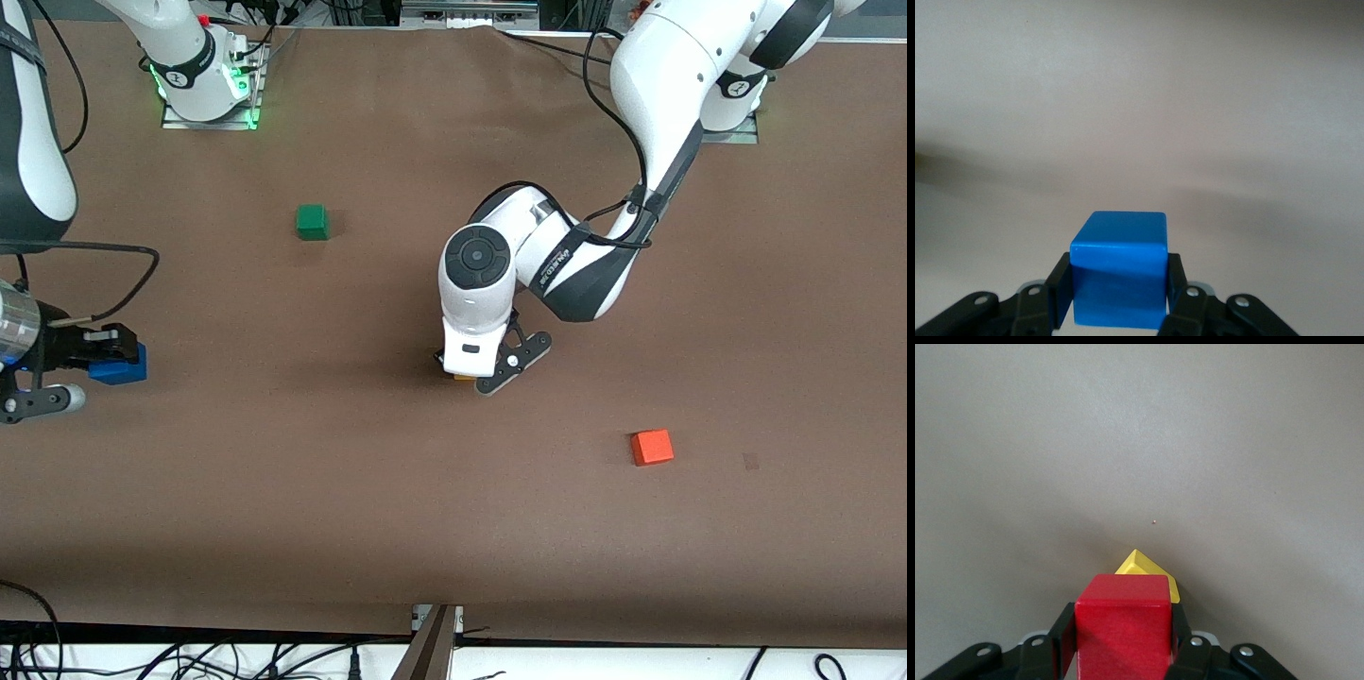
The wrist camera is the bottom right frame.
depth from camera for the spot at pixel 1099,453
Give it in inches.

The depth is 9.7 inches.

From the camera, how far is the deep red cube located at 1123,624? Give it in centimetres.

13.5 centimetres.

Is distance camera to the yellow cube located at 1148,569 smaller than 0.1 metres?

No

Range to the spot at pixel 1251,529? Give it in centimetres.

Approximately 25.1 centimetres.

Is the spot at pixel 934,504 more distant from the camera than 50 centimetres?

No

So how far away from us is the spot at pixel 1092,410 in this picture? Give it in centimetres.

Close to 24.3 centimetres.

